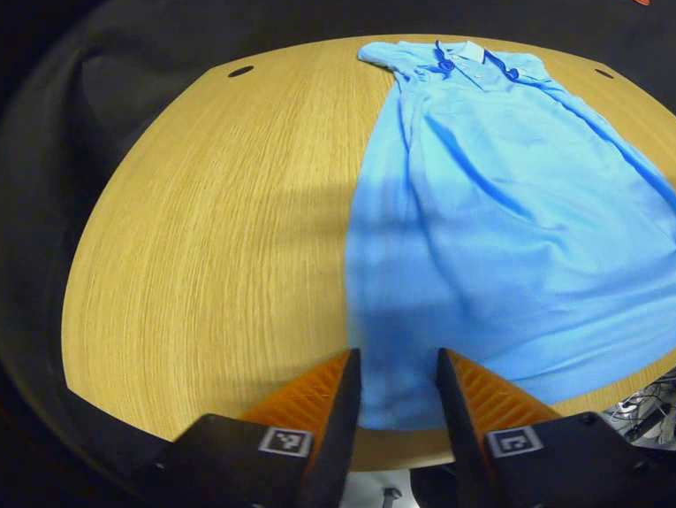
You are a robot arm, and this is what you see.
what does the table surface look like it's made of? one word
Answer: wood
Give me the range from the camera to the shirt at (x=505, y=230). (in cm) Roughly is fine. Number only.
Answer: 16
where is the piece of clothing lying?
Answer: on the table
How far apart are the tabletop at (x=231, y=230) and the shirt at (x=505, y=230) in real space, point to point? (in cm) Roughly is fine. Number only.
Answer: 21
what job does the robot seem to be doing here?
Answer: folding a shirt
